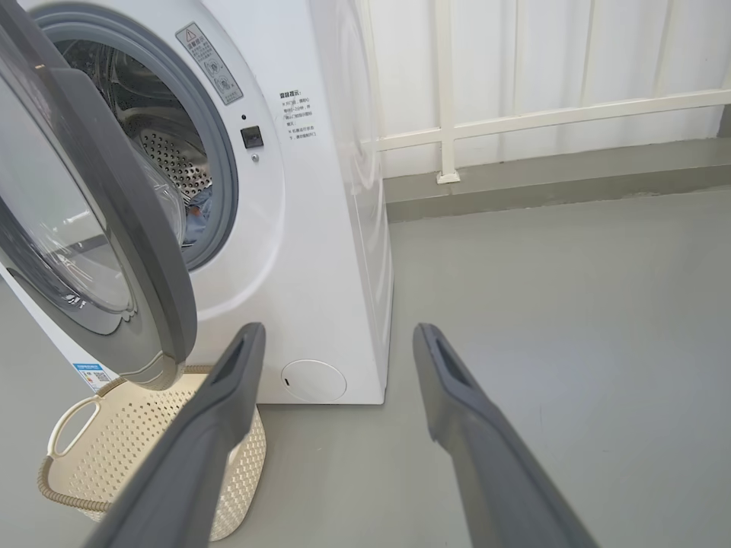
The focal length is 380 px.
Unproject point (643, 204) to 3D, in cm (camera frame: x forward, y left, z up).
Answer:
(106.9, -74.8, 18.9)

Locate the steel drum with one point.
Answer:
(167, 153)

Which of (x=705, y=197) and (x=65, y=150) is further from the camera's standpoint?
(x=705, y=197)

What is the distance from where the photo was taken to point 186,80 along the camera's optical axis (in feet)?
1.197

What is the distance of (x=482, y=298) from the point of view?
823 mm

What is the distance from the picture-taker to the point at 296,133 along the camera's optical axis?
37.4 cm

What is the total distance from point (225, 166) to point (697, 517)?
648mm

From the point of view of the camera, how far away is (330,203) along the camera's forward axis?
0.413 m

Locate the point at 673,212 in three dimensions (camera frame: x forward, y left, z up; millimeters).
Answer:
(998, -774, 155)

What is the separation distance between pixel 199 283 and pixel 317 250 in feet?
0.642

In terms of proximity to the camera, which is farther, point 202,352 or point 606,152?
point 606,152

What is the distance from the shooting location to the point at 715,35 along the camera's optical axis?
3.236 ft

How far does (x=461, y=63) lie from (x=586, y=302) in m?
0.718

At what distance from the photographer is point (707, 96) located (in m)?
1.046

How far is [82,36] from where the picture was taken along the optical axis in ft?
1.129

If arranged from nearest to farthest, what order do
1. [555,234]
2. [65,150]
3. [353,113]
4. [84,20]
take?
[65,150] → [84,20] → [353,113] → [555,234]

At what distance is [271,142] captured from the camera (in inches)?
15.59

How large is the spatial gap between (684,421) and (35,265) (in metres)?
0.905
